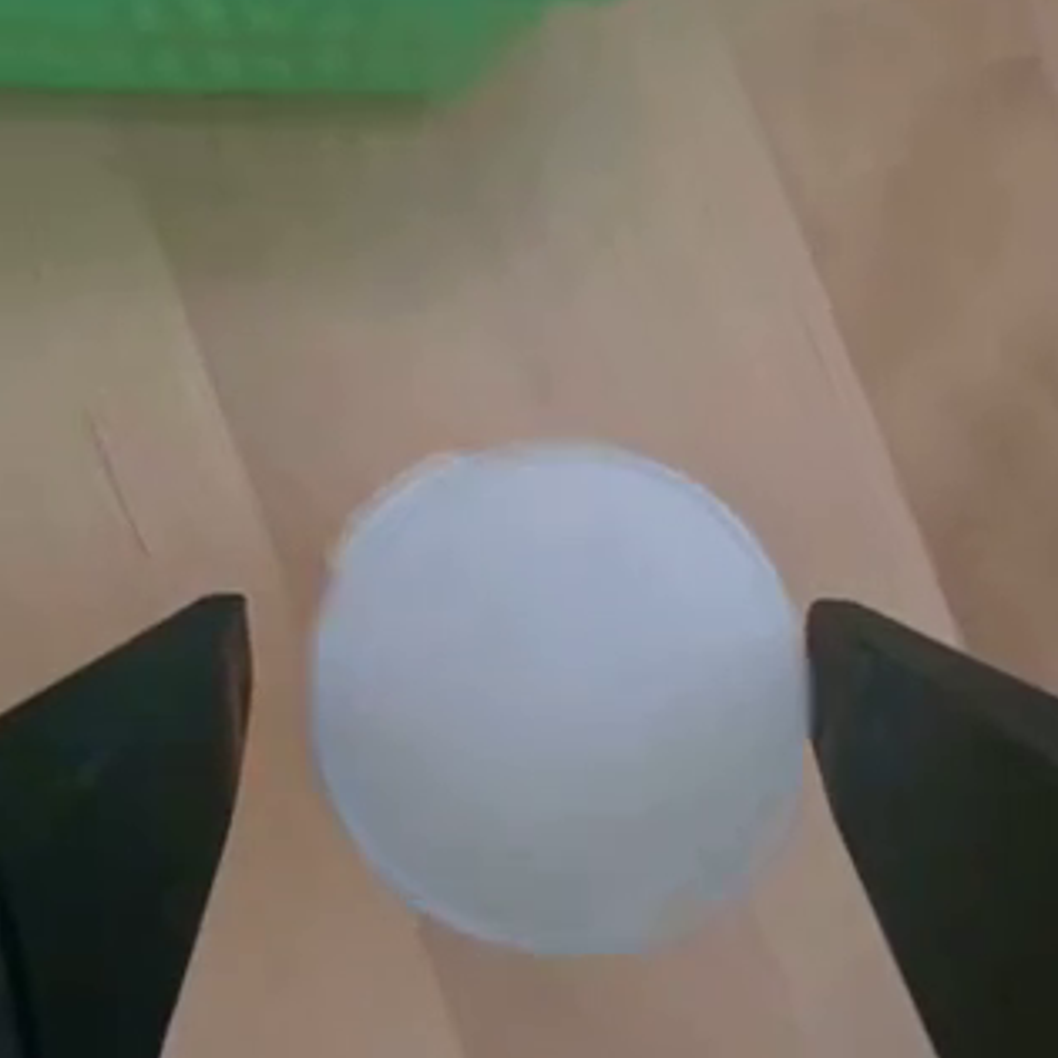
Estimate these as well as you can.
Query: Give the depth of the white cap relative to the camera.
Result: 9.4 centimeters
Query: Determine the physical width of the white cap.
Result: 4.3 centimeters
